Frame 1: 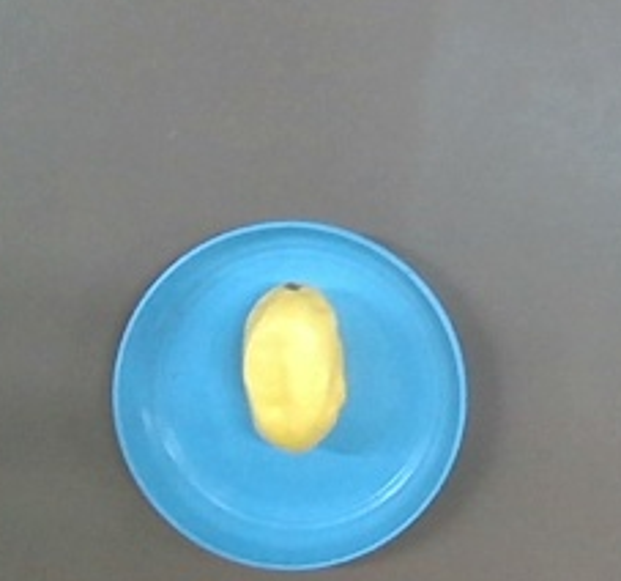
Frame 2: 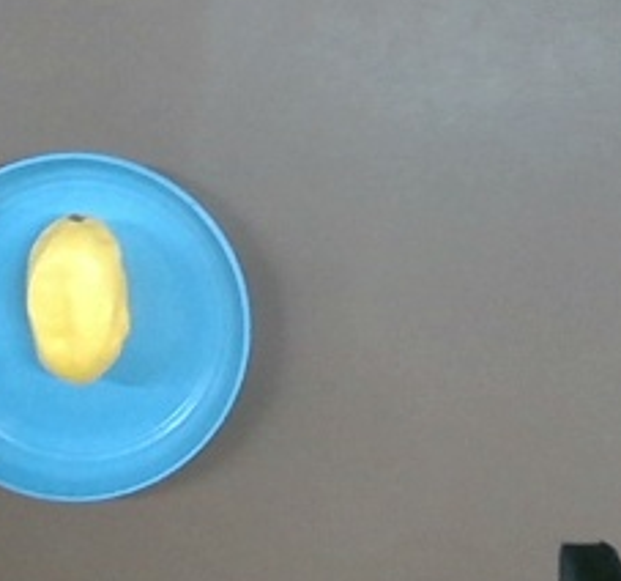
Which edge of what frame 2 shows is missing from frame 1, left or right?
right
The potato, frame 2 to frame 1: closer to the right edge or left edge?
right edge
